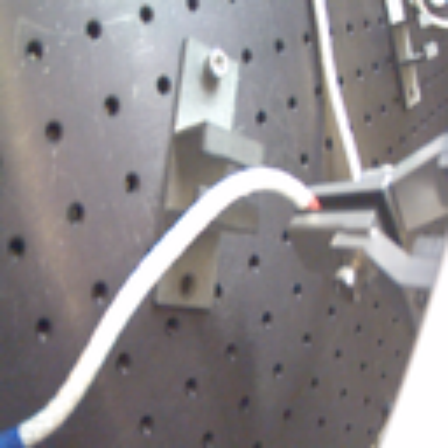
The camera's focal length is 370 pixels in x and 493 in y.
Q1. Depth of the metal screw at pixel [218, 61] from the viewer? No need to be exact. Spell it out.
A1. Six inches.

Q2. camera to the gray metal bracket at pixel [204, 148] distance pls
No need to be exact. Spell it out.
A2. Five inches.

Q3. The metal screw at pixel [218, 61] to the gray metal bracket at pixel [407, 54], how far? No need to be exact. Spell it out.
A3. Eight inches.

